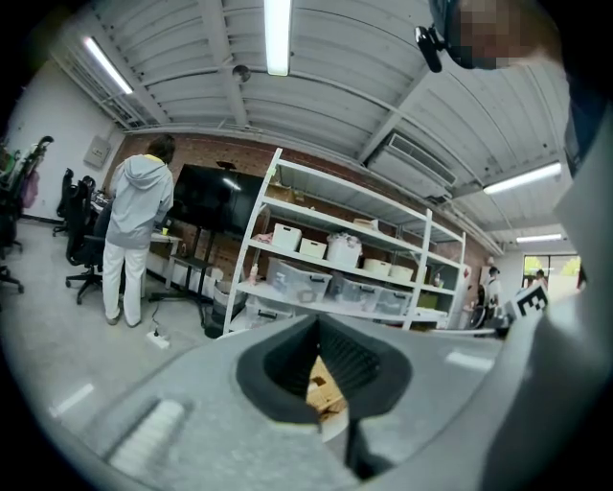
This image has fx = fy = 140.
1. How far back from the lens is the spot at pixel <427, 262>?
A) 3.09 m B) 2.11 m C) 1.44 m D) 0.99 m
B) 2.11 m
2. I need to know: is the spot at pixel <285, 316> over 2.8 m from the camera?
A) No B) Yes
A) No
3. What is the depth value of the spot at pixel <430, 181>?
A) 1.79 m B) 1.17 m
A) 1.79 m
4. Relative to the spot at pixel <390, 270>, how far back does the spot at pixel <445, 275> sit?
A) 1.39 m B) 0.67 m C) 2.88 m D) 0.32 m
D) 0.32 m
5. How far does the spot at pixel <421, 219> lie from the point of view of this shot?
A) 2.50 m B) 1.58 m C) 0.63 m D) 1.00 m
B) 1.58 m
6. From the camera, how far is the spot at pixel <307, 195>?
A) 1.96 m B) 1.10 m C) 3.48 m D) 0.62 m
A) 1.96 m
